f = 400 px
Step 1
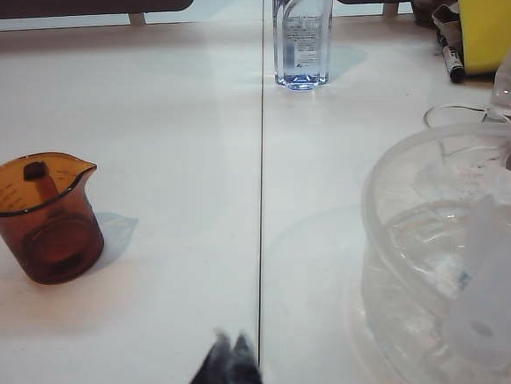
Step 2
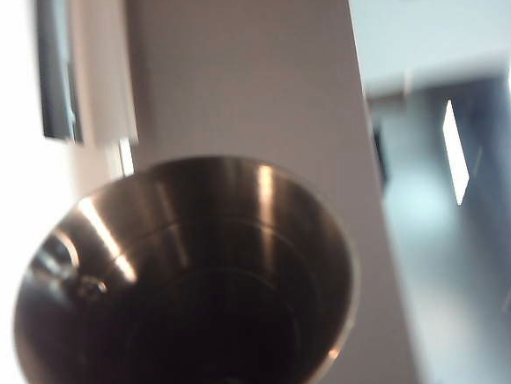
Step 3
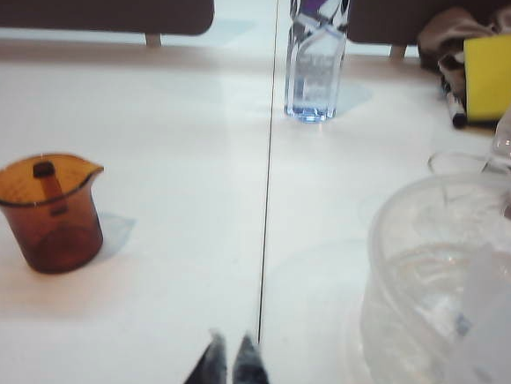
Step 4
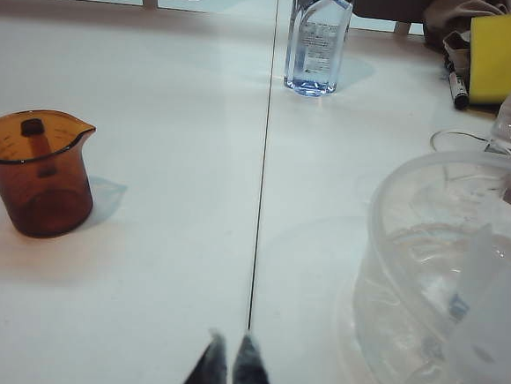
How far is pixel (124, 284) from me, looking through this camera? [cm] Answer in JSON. {"result_cm": 23.8}
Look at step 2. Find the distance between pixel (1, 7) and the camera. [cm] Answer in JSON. {"result_cm": 39.9}
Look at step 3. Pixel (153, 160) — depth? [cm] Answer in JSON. {"result_cm": 38.4}
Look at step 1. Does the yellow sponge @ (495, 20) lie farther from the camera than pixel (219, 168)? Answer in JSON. {"result": true}
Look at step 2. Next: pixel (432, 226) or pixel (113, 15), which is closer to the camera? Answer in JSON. {"result": "pixel (113, 15)"}
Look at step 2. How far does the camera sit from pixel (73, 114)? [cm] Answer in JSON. {"result_cm": 48.7}
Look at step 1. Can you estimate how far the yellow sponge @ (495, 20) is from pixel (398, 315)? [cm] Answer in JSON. {"result_cm": 37.0}
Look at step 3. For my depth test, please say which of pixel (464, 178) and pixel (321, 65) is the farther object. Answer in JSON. {"result": "pixel (321, 65)"}
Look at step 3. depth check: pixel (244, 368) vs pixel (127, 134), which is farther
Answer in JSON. {"result": "pixel (127, 134)"}
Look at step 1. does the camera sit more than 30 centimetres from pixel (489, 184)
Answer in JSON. {"result": false}
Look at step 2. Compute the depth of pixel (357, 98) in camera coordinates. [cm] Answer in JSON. {"result_cm": 47.1}
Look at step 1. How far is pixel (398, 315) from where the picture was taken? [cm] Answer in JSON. {"result_cm": 21.0}
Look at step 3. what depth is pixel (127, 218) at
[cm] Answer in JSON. {"result_cm": 31.7}
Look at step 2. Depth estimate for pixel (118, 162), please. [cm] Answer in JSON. {"result_cm": 55.9}
